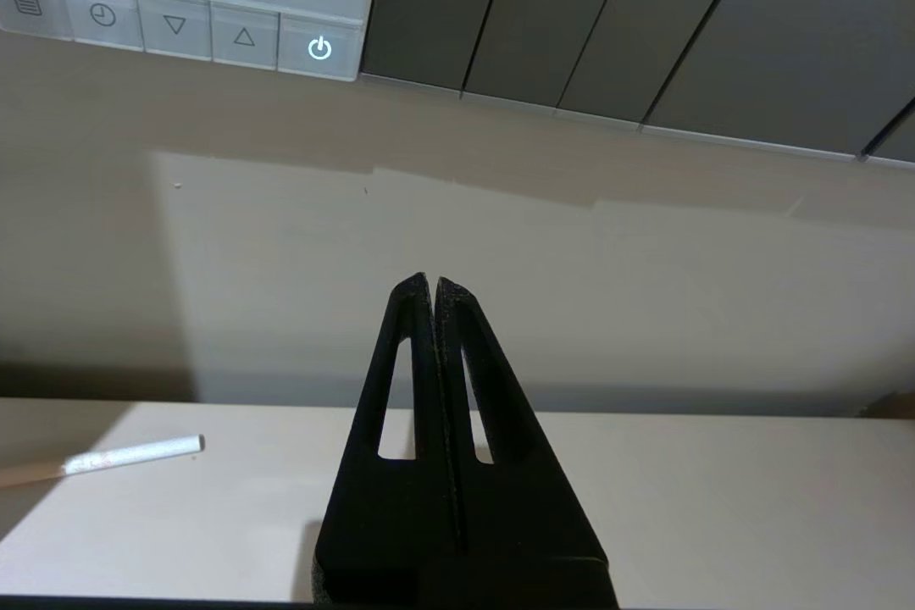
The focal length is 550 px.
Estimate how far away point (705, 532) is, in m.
0.28
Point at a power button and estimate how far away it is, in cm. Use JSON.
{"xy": [318, 48], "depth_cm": 14.2}
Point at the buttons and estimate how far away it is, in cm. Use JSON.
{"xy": [202, 35], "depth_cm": 13.7}
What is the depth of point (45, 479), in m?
0.23
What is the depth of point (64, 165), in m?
0.18
